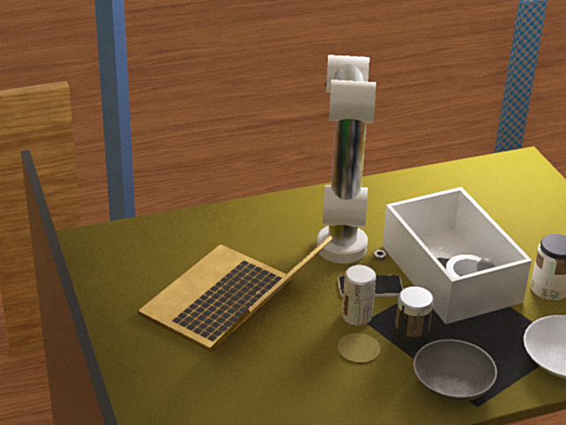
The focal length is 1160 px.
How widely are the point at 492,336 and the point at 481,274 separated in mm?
138

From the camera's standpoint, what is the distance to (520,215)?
9.391ft

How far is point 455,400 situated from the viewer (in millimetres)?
2288

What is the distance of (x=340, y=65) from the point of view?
274.8cm

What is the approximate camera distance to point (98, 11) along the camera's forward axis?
139.74 inches

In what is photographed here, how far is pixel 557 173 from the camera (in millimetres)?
3020

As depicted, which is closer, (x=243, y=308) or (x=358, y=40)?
(x=243, y=308)

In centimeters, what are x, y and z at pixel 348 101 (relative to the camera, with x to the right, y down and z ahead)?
(14.4, -24.2, 252.0)

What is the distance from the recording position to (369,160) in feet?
15.63

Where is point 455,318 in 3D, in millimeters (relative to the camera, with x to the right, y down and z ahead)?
(378, 231, 2524)

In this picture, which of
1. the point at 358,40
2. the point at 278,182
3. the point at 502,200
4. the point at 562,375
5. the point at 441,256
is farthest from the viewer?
the point at 358,40

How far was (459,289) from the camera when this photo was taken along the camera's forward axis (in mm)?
2476

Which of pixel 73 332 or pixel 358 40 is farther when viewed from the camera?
pixel 358 40

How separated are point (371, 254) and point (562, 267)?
444 mm

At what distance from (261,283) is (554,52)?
3.42 metres

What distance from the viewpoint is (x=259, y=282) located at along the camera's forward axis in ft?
8.54

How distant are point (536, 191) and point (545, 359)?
64.0 centimetres

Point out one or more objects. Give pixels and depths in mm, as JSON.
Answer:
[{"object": "can", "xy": [413, 316], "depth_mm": 2406}]
